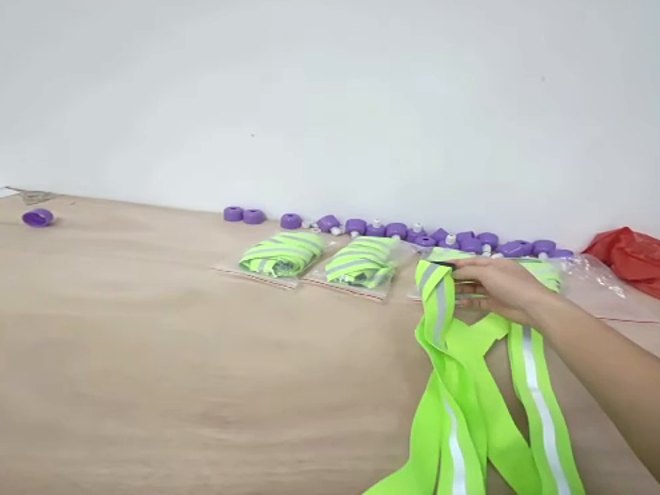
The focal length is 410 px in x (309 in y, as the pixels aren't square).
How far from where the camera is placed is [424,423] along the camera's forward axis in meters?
0.379

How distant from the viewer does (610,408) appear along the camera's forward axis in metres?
0.291

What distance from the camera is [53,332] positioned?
19.14 inches

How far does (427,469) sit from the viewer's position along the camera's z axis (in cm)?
34.6

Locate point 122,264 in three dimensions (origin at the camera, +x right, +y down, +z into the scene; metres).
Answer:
(-0.302, 0.032, 0.613)

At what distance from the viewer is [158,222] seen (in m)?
0.760

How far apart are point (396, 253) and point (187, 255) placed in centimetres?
32.2

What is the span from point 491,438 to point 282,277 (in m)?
0.349

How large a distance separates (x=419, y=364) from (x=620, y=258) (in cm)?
43.5

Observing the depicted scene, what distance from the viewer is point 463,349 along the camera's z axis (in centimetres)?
44.8

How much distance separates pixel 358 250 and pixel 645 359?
0.398 meters

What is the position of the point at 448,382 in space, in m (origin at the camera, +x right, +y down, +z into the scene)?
(0.118, 0.176, 0.417)

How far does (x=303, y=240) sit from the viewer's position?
65.9 centimetres

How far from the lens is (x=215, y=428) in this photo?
38.2 cm

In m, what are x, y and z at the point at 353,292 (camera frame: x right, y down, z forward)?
(0.032, 0.081, 0.567)

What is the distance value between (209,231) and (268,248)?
0.533 ft

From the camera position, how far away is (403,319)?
52.5cm
